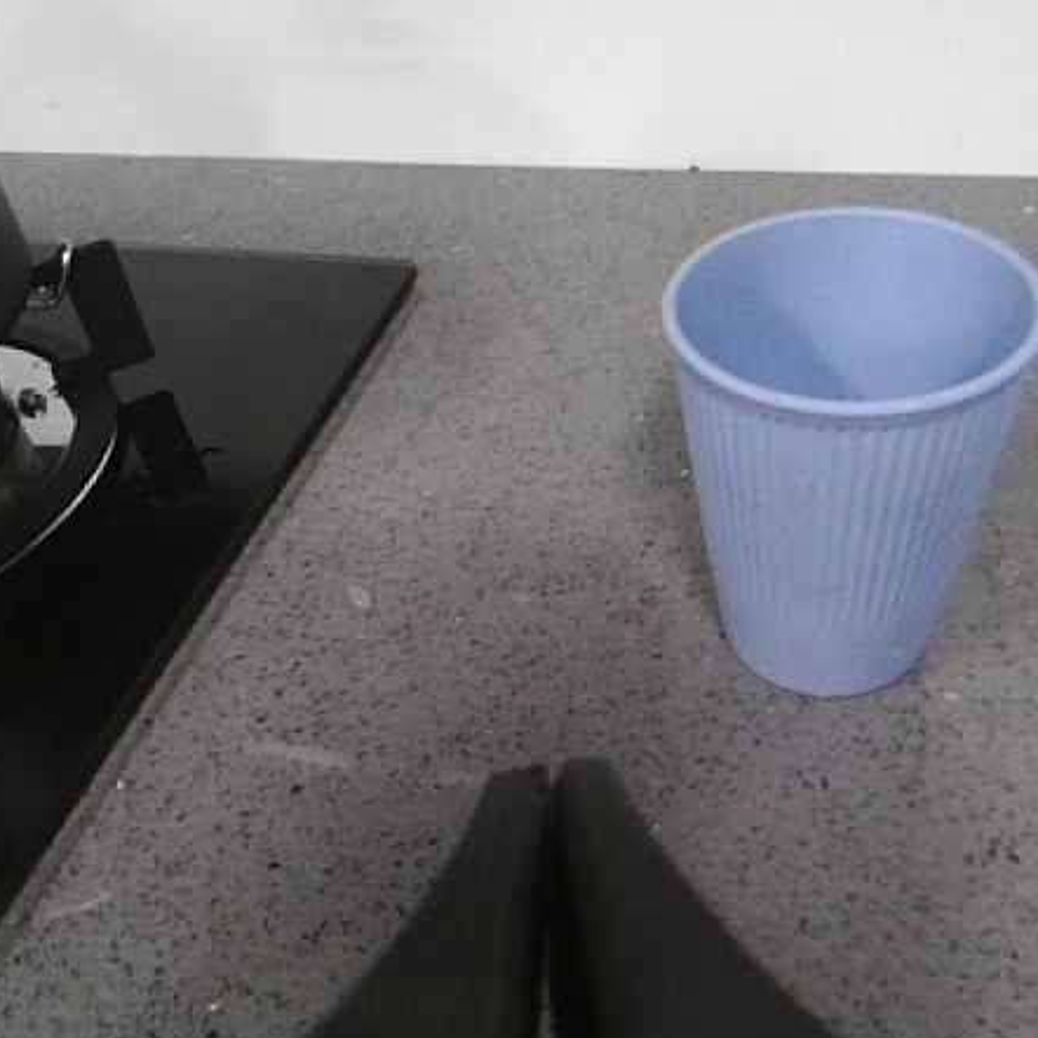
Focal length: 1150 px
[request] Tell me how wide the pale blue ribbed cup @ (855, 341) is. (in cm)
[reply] Best guess: 7.4 cm.
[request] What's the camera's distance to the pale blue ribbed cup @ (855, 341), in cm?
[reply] Looks like 29.0 cm.
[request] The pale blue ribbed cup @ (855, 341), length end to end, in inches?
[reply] I make the pale blue ribbed cup @ (855, 341) about 4.6 in.
